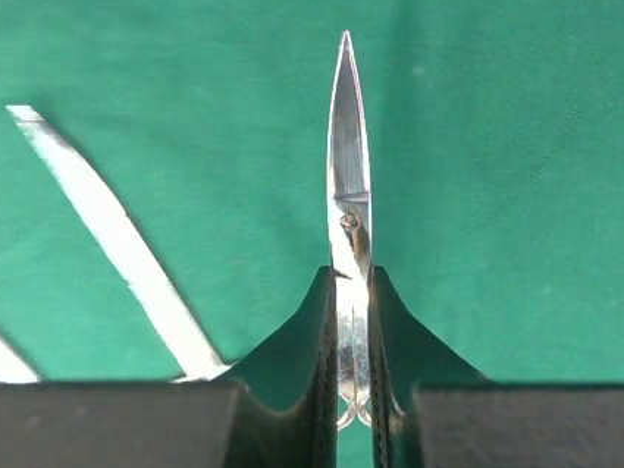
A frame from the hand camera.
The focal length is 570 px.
So which is further, point (116, 47) or point (112, 226)?
Answer: point (112, 226)
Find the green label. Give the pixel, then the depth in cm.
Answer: Green label not found
Estimate the camera's range to point (267, 305). (Unit: cm) Number only.
Answer: 19.7
